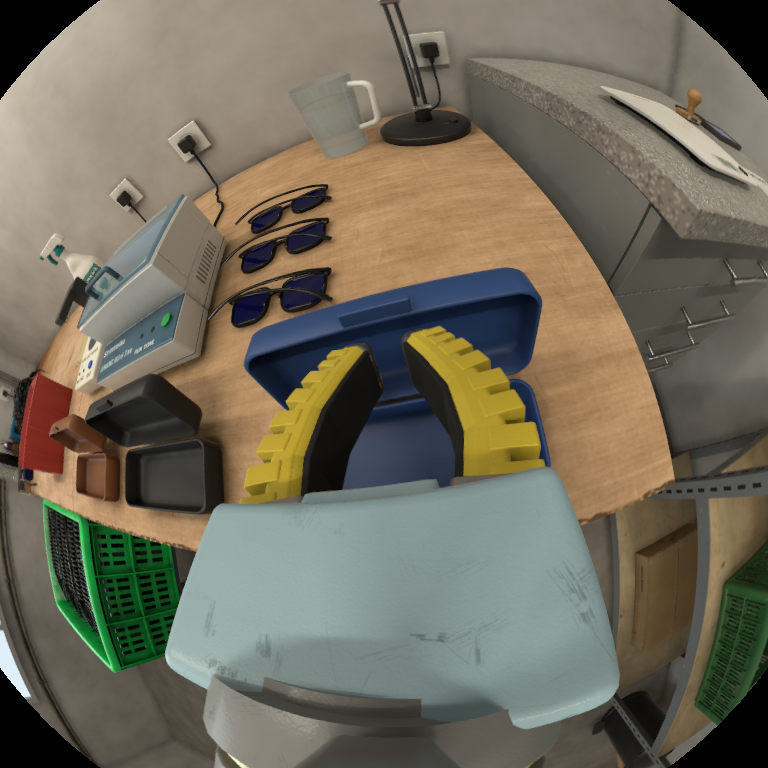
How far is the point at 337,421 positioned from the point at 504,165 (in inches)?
16.70

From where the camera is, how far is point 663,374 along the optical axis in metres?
0.72

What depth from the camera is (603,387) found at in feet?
0.63

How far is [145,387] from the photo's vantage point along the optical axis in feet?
0.59

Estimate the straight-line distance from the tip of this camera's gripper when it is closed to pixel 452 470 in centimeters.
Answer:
10.5

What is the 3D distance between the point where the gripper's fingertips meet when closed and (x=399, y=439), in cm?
9.3

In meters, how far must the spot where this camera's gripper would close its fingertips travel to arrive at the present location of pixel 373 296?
0.04

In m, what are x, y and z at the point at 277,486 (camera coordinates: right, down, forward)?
(-0.030, 0.029, 0.074)

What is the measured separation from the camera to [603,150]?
0.557 ft

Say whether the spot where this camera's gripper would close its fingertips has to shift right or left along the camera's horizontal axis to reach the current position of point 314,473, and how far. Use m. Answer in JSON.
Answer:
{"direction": "left", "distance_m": 0.025}

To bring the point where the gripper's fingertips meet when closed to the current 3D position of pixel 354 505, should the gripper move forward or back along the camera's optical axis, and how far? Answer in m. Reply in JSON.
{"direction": "back", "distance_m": 0.089}

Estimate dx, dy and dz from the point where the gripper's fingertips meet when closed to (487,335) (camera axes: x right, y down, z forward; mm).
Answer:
(66, -24, 44)

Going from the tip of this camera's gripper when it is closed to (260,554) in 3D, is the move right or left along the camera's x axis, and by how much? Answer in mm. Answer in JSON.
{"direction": "left", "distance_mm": 28}

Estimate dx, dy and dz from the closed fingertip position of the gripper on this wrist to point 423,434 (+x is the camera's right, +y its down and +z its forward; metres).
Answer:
(0.026, 0.047, 0.074)

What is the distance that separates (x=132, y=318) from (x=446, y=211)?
445 millimetres

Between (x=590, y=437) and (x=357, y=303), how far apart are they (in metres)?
0.20

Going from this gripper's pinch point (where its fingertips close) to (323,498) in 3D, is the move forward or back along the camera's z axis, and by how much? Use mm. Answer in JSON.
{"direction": "back", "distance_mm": 80}

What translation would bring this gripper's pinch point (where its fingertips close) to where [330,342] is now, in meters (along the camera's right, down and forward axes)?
(-0.038, -0.018, 0.041)

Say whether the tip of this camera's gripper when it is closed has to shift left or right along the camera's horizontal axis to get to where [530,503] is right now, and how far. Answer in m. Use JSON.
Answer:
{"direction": "right", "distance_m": 0.020}

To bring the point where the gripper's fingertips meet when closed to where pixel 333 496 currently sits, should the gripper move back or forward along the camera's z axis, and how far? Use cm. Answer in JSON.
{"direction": "back", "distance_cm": 8.0}
